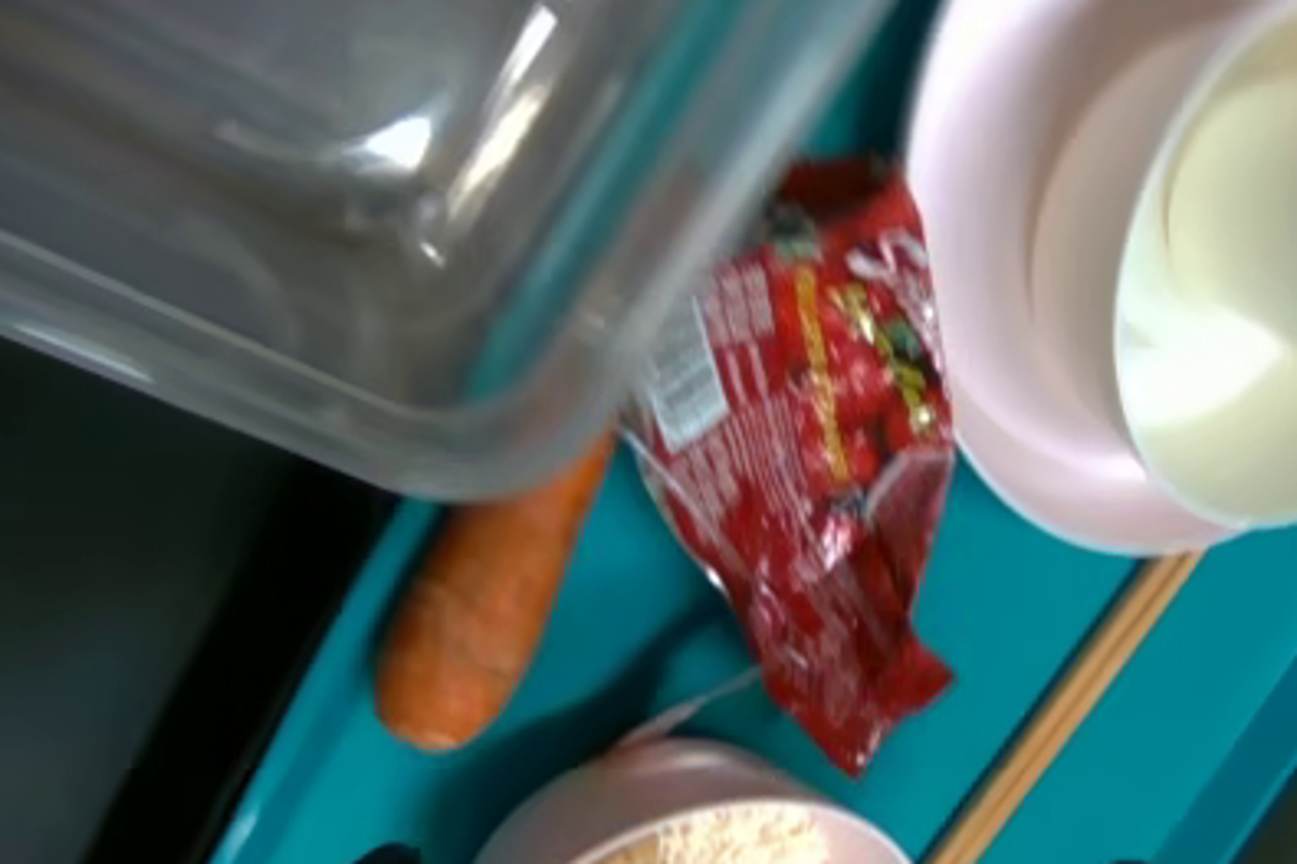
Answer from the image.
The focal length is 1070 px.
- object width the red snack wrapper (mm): 65
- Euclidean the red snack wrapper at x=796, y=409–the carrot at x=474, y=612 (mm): 78
